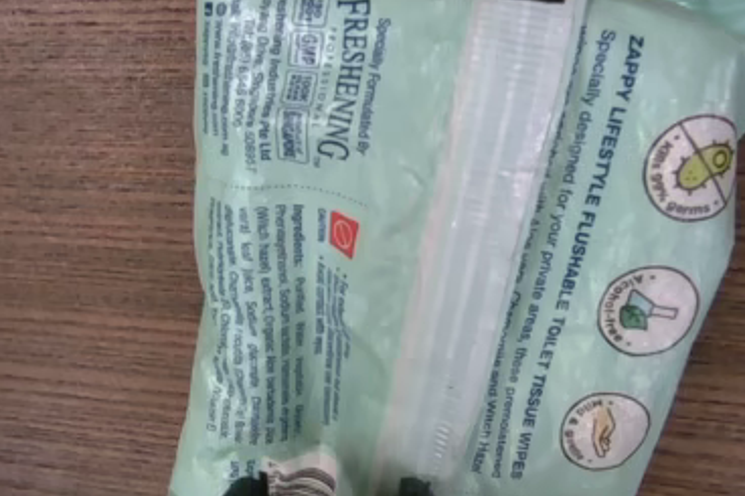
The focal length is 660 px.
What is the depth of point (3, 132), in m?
0.127
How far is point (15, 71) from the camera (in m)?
0.123
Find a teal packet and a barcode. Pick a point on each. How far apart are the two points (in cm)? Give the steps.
Teal packet: at (482, 98), depth ~ 8.1 cm
Barcode: at (302, 490), depth ~ 10.5 cm
Difference in the image plane ~ 6.1 cm
Depth difference = 10.5 - 8.1 = 2.4 cm
Distance = sqrt(difference in the image plane**2 + depth difference**2) = sqrt(6.1**2 + 2.4**2) = 6.6 cm
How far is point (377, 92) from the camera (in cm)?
8.4
